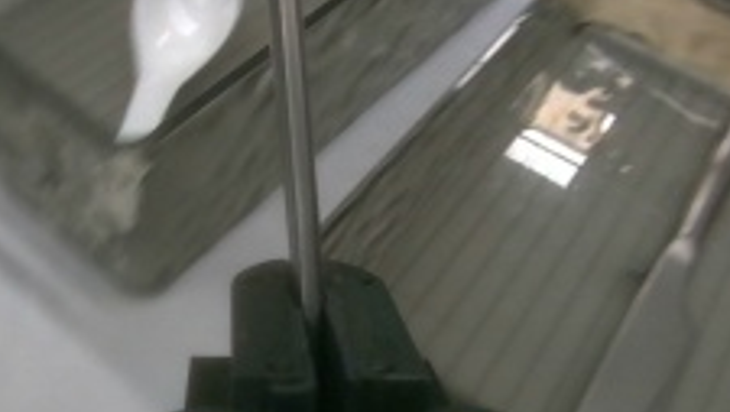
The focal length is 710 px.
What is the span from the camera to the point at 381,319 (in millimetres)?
85

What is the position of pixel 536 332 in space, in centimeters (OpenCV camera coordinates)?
(5.7, 4.4, 25.1)

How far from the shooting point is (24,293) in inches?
8.52

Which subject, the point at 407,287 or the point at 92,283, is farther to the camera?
the point at 407,287

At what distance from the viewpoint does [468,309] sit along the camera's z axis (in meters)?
0.250

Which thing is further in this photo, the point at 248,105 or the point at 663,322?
the point at 663,322

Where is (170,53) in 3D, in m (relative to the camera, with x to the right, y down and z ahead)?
(-0.077, -0.061, 0.276)

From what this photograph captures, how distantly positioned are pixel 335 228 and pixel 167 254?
0.245 feet

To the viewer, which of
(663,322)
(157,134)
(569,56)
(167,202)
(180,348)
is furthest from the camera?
(569,56)

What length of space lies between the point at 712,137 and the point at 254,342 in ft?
0.991

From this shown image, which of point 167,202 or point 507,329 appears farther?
point 507,329

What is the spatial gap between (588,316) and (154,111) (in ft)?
0.561

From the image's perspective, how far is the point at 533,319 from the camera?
0.254 meters

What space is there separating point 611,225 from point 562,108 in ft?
0.202

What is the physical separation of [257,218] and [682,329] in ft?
0.502

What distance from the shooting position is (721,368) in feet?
0.849

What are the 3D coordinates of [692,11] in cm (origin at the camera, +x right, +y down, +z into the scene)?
(13.8, -8.3, 34.3)

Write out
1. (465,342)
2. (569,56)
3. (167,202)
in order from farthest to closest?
(569,56) → (465,342) → (167,202)

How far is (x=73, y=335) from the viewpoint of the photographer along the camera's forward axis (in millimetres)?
211

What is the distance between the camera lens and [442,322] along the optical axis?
0.244m

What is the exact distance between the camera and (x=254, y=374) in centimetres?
7.3

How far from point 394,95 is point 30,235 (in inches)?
6.26

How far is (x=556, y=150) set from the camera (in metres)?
0.309
